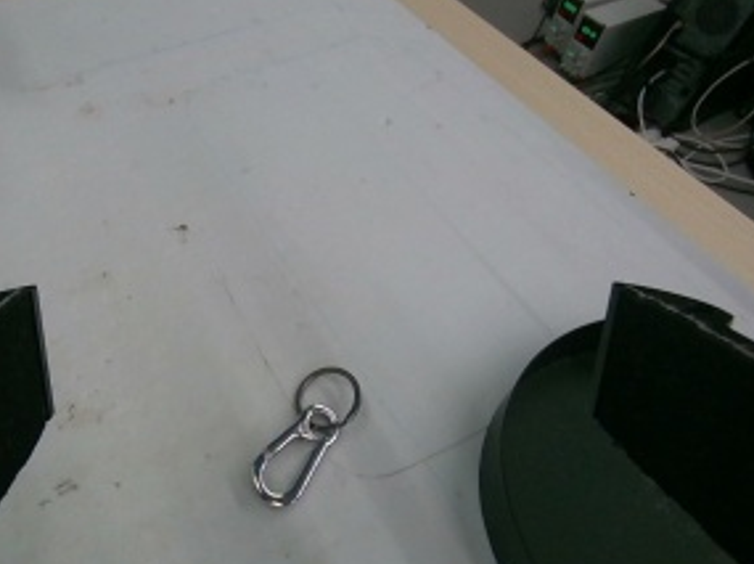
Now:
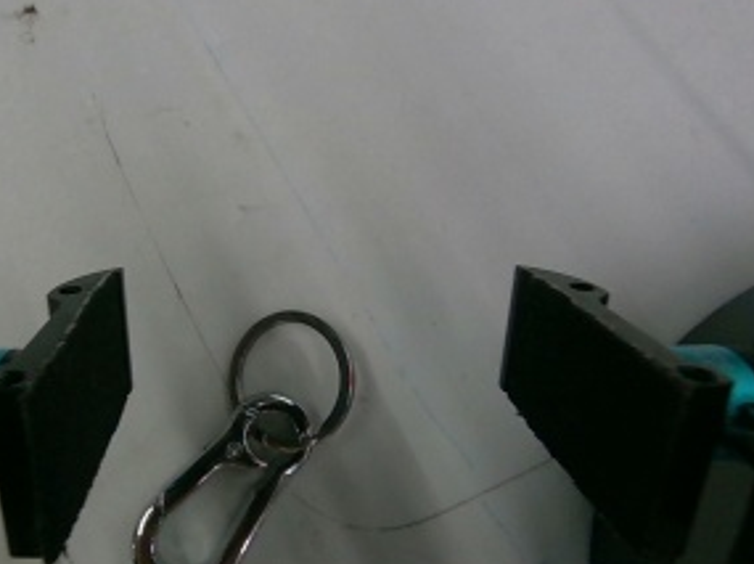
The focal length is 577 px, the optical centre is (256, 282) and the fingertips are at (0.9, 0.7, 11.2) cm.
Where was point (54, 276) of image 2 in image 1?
[198, 352]
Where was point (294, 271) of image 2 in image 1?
[325, 353]
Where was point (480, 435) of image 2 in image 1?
[422, 432]
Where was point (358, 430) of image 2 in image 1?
[361, 428]
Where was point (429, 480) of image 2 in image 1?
[397, 453]
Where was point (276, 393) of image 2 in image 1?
[320, 404]
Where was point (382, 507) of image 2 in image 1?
[375, 465]
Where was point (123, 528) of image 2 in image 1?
[238, 475]
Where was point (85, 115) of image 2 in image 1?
[214, 277]
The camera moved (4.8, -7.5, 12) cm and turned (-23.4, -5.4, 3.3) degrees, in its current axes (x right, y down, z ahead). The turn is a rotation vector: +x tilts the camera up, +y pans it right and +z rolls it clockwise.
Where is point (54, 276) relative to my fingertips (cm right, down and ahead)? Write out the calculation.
Match in image 1: (198, 352)
Lens distortion: small
Corrected for the turn = (198, 352) rotated by (23.4, 5.4, -3.3) degrees = (249, 113)
Parallax in x = 249 − 54 = 195 px
Pixels from centre = 249 − 256 = -7 px
Depth = (focal length × move right − pixels from centre × move ahead) / parallax = (577 × 4.8 − (-7) × 12) / 195 = (2769.6 − (-84)) / 195 = 2853.6 / 195 = 14.6 cm
Right of the camera = (x − centre x) × depth / focal length = (54 − 256) × 14.6 / 577 = -5.1 cm
Down from the camera = (y − centre y) × depth / focal length = (276 − 282) × 14.6 / 577 = -0.2 cm
Offset = (right, down, depth) − fingertips = (-5.1, -0.2, 14.6) − (0.9, 0.7, 11.2) = (-6.0, -0.9, 3.4) cm
Between the fingers? no
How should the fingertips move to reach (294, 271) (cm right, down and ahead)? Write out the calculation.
Match in image 1: (325, 353)
Lens distortion: small
Corrected for the turn = (325, 353) rotated by (23.4, 5.4, -3.3) degrees = (382, 105)
Parallax in y = 105 − 271 = -166 px
Pixels from centre = 105 − 282 = -177 px
Depth = (focal length × move down − pixels from centre × move ahead) / parallax = (577 × (-7.5) − (-177) × 12) / (-166) = (-4327.5 − (-2124)) / (-166) = -2203.5 / (-166) = 13.3 cm
Right of the camera = (x − centre x) × depth / focal length = (294 − 256) × 13.3 / 577 = 0.9 cm
Down from the camera = (y − centre y) × depth / focal length = (271 − 282) × 13.3 / 577 = -0.3 cm
Offset = (right, down, depth) − fingertips = (0.9, -0.3, 13.3) − (0.9, 0.7, 11.2) = (0.0, -1.0, 2.1) cm
Between the fingers? no
